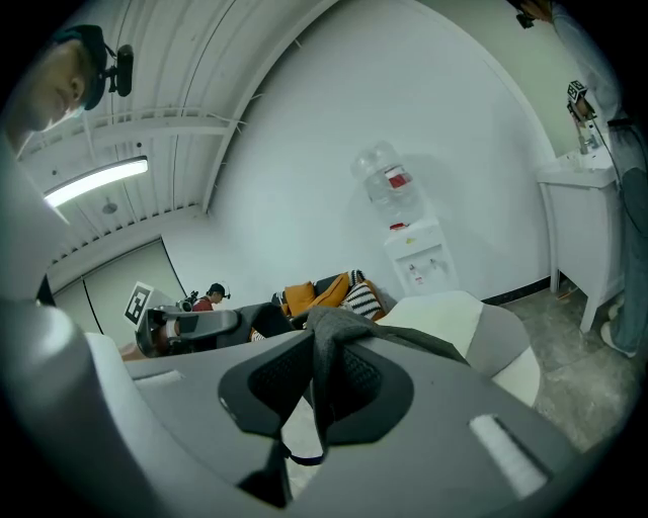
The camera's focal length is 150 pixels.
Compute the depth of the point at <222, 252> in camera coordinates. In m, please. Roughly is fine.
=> 2.67 meters
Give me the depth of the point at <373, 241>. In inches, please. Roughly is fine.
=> 45 inches
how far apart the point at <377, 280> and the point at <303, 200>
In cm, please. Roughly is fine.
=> 97 centimeters
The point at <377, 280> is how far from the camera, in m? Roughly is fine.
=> 1.24 meters
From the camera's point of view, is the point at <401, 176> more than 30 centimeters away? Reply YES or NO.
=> YES
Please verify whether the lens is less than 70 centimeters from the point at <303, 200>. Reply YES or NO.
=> NO
